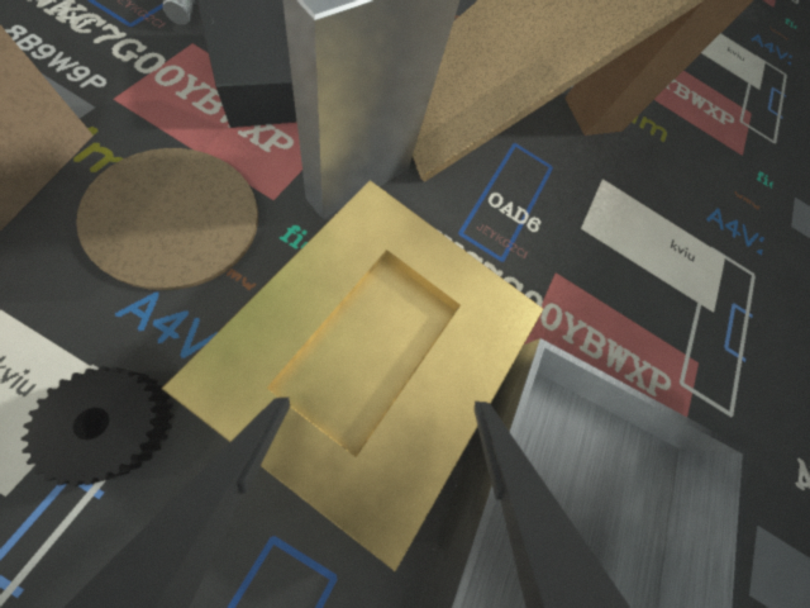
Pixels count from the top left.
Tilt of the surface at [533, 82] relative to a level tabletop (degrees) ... 44°
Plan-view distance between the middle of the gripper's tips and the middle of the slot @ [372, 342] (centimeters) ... 3.0 cm
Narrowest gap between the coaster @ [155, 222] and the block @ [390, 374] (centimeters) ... 3.6 cm
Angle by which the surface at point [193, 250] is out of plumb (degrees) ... 90°
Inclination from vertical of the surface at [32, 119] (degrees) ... 0°
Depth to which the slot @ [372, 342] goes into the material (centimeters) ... 1.0 cm
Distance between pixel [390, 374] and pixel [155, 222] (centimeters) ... 16.0 cm
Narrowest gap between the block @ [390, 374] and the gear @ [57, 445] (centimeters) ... 1.0 cm
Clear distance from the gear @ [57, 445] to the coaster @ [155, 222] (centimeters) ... 4.5 cm
